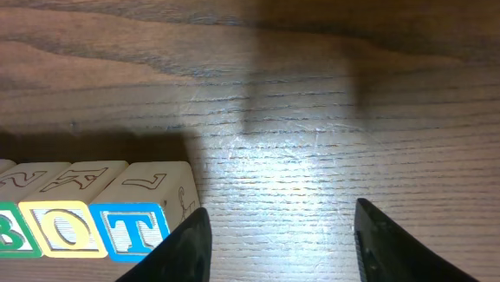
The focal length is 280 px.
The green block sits 11.1 centimetres from the gripper's fingertips.
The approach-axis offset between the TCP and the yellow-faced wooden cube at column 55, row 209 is 1.3 centimetres.
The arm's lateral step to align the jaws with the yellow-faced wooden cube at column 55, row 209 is 8.6 centimetres left.
